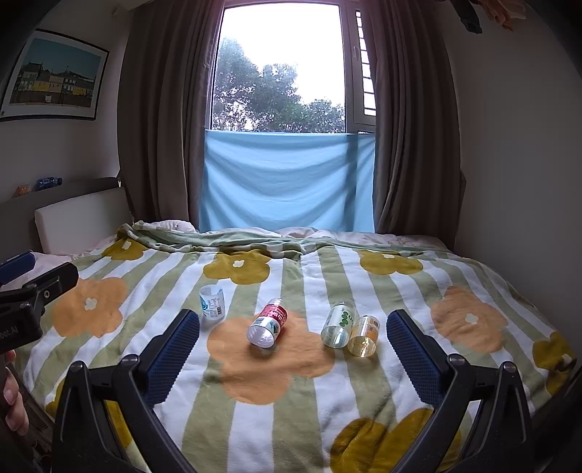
The surface at (371, 125) is how far from the camera?
113.3 centimetres
The surface at (134, 94) is how far from the camera?
78.5 centimetres
The surface at (281, 424) is how far from the camera?
25.8 centimetres
The surface at (389, 139) is how far from the camera?
102.4 centimetres
The surface at (463, 326) is how far from the camera?
42.2 centimetres
The surface at (124, 147) is how far from the camera?
90.3 centimetres
